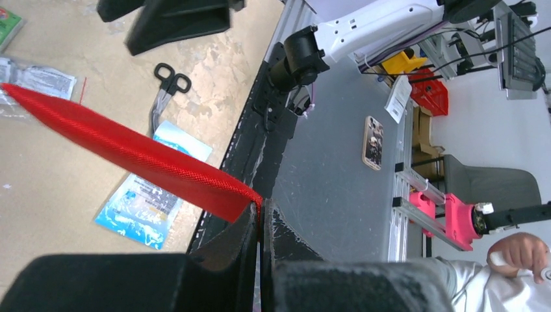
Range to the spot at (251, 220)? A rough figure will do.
~11 cm
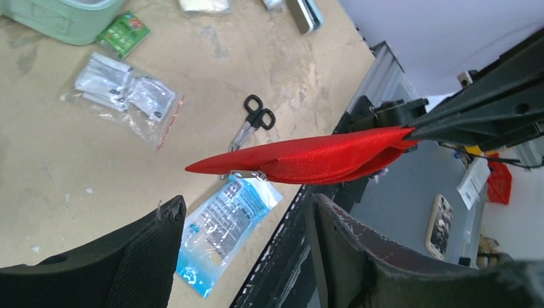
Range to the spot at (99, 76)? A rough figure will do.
~34 cm
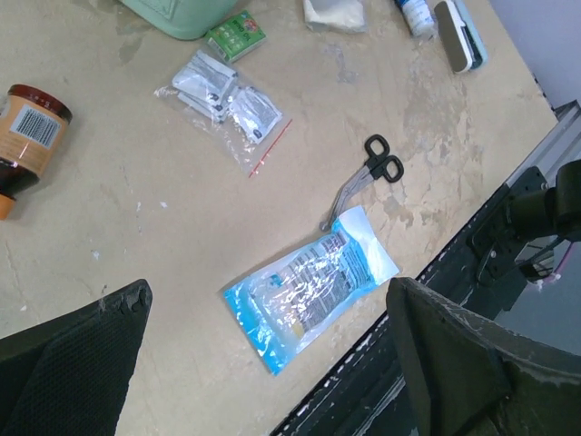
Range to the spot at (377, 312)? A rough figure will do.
~43 cm
